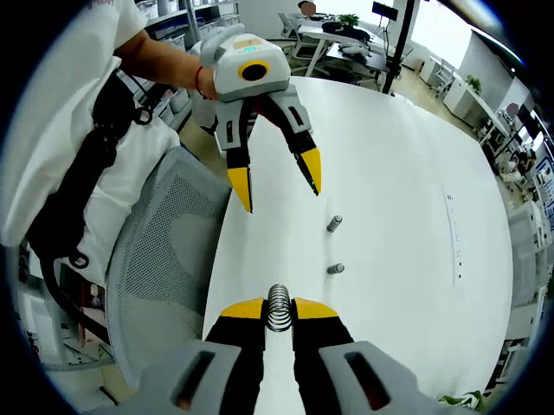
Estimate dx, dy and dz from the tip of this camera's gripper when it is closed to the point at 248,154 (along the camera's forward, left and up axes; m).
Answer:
(0.059, 0.038, 0.126)

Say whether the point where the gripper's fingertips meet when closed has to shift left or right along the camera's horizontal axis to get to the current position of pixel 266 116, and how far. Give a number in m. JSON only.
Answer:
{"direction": "left", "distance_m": 0.021}

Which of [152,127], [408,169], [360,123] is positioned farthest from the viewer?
[360,123]

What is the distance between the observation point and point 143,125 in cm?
18.6

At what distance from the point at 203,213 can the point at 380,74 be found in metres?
2.691

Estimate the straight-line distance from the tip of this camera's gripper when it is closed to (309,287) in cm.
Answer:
19.1

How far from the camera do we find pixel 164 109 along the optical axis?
1.164 meters

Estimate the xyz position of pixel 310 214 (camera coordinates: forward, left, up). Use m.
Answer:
(0.350, -0.058, -0.001)

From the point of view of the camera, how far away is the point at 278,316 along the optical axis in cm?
10.0

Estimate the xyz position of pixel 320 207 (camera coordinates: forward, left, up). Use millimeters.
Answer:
(356, -80, 15)

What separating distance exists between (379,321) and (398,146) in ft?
1.504

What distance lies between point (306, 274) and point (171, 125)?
175.8 cm

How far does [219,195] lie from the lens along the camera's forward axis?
366 mm

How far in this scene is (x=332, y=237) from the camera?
0.332m

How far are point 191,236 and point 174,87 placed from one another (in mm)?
1790

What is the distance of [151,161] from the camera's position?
0.705ft

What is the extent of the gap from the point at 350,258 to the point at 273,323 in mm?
257

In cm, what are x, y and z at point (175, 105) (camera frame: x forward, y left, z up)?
(130.6, 100.5, 105.2)

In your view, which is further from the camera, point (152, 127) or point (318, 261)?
point (318, 261)

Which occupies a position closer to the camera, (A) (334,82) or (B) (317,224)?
(B) (317,224)

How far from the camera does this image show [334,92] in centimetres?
52.6

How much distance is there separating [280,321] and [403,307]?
1.065 ft

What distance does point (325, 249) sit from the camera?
324 millimetres

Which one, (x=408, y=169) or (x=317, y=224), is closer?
(x=317, y=224)

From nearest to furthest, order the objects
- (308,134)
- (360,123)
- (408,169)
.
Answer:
(308,134), (408,169), (360,123)

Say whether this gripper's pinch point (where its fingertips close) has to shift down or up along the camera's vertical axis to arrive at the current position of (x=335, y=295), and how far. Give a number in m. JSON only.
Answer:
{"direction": "down", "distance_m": 0.081}

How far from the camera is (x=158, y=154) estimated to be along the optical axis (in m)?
0.231
